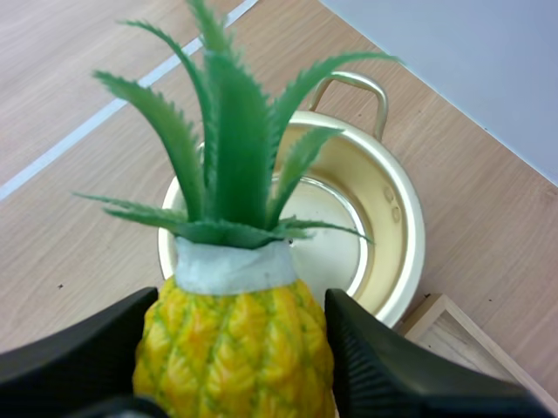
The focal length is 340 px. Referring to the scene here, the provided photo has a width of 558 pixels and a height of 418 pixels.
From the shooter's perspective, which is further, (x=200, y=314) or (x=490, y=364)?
(x=490, y=364)

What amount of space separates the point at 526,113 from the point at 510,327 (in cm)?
17.5

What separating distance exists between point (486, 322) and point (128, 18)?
435mm

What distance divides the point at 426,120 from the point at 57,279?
0.35 m

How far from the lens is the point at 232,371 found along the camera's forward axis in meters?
0.08

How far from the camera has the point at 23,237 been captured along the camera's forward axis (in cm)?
28.5

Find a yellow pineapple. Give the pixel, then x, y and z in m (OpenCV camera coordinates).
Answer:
[236,349], at (-0.010, 0.032, 0.078)

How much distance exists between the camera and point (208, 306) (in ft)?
0.28

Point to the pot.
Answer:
[384,226]

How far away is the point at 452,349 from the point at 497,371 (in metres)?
0.03

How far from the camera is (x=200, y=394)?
0.08 metres

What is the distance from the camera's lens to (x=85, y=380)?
80 millimetres

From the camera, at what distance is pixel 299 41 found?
0.33m

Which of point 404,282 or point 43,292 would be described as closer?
point 404,282

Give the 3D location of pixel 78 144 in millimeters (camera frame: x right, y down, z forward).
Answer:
(-186, -62, 308)

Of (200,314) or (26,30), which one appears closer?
(200,314)

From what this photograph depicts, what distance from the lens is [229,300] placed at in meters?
0.09

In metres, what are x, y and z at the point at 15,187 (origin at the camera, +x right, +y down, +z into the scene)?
(-0.237, -0.022, 0.297)

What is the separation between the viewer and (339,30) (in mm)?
336
